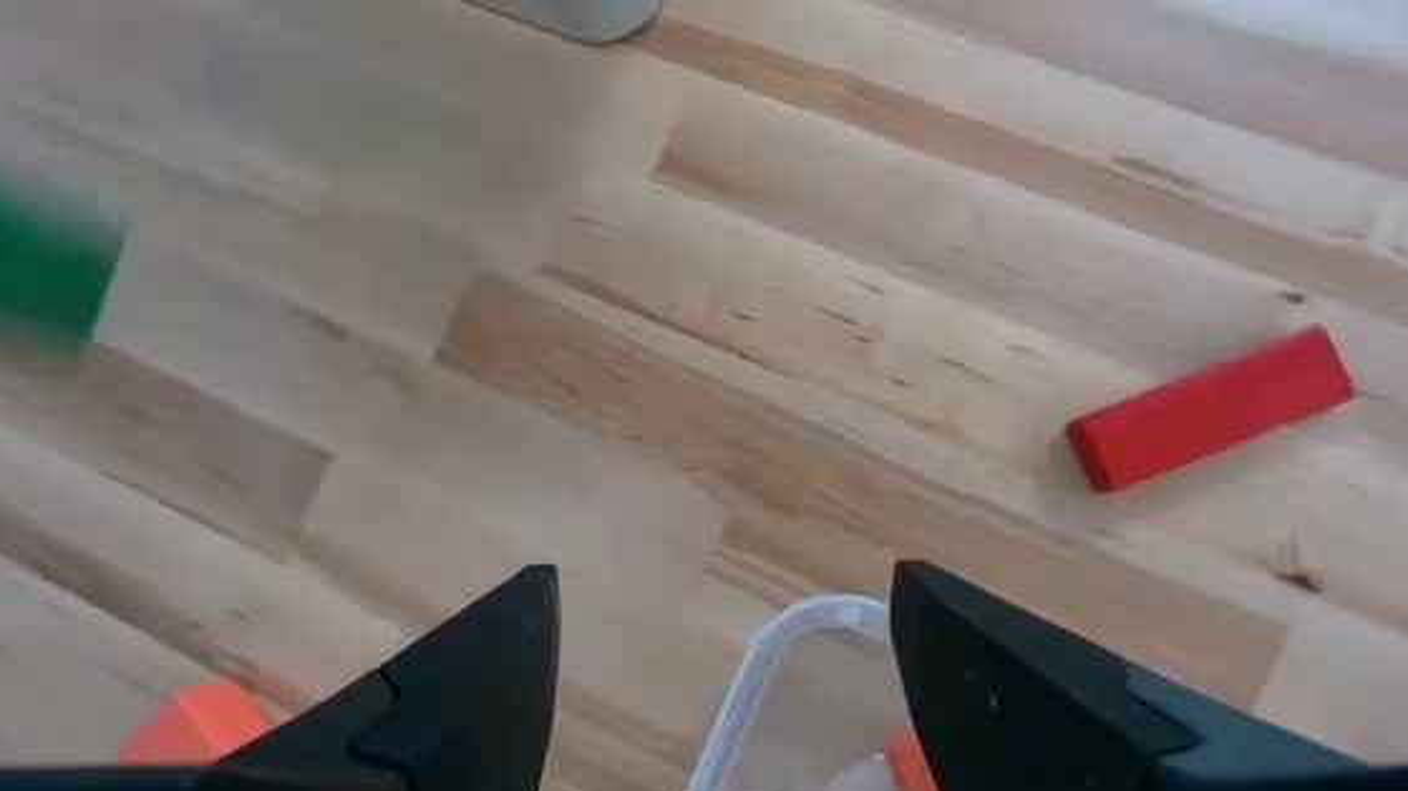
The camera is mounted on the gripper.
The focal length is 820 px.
### If the longer red block at pixel (1250,394) and the orange block at pixel (207,719) swapped places, which one would move rightward in the picture, the orange block at pixel (207,719) or the longer red block at pixel (1250,394)?
the orange block

### If the orange block at pixel (207,719) should be pushed toward the longer red block at pixel (1250,394), do the fingers go on its right or left side in the camera image?
left

### Taking the top-left corner as the origin, which would have the minimum y pixel coordinate, the orange block at pixel (207,719) or the longer red block at pixel (1250,394)?
the longer red block

